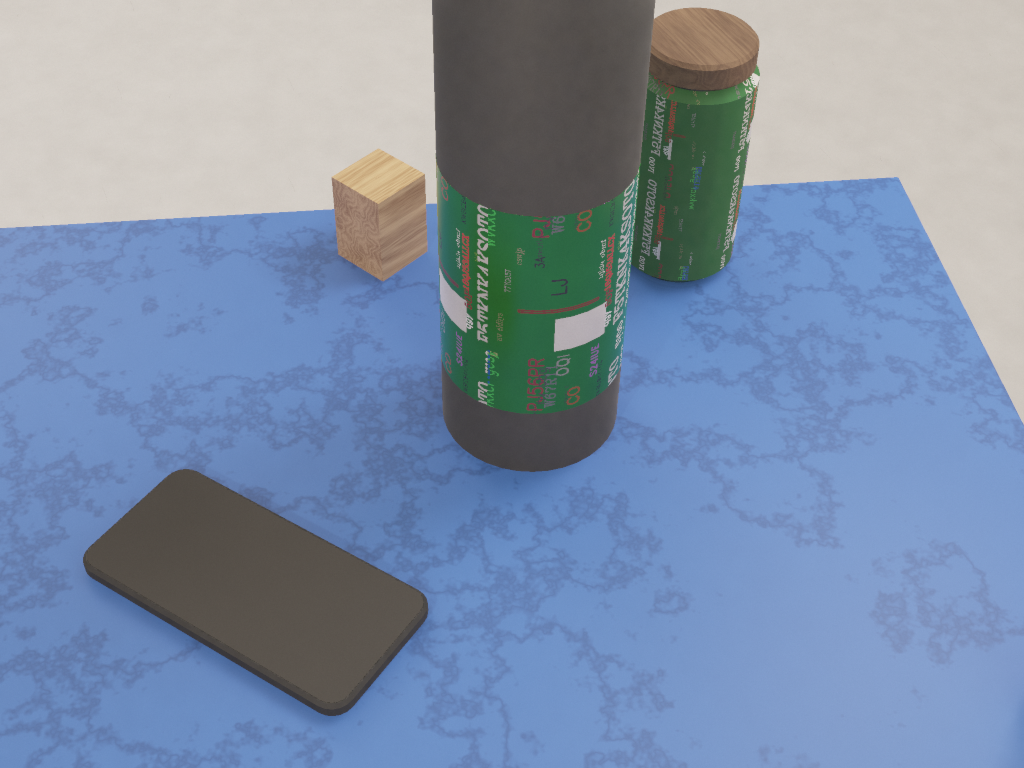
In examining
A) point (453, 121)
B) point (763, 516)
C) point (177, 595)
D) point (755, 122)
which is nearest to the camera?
point (453, 121)

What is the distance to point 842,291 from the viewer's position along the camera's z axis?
80.2cm

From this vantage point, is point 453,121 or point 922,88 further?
point 922,88

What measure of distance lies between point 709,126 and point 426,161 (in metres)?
1.759

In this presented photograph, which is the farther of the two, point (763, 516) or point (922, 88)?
point (922, 88)

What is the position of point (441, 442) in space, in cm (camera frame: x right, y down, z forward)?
(-3.5, 2.9, 71.6)

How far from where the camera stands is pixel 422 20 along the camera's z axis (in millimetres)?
2777

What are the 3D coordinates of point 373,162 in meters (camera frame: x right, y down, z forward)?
(-0.075, -0.120, 0.791)

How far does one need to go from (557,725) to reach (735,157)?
31.3 centimetres

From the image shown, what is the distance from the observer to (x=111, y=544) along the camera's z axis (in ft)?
2.152

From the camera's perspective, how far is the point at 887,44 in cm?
274.1

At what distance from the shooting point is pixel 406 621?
0.628m

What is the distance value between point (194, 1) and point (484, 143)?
94.73 inches

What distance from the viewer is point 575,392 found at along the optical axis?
67.1 cm

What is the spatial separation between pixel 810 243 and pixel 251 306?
0.317m

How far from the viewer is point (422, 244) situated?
2.671ft

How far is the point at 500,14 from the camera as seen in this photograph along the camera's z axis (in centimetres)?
54.0

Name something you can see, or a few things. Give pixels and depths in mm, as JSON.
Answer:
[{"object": "block", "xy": [380, 214], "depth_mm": 770}, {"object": "phone", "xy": [258, 590], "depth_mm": 639}]
